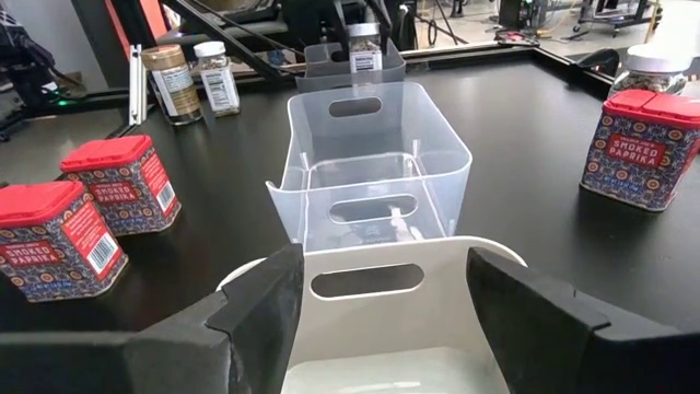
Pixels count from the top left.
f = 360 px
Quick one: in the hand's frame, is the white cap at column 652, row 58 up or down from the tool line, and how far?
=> Go 63 mm up.
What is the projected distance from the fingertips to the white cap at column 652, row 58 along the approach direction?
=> The white cap at column 652, row 58 is 225 mm ahead.
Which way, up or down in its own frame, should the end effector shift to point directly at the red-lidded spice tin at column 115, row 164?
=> Move the gripper down.
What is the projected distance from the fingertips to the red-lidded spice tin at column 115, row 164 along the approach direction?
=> The red-lidded spice tin at column 115, row 164 is 195 mm ahead.
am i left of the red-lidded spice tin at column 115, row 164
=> Nope.
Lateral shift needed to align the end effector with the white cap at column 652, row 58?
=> 236 mm right or so.
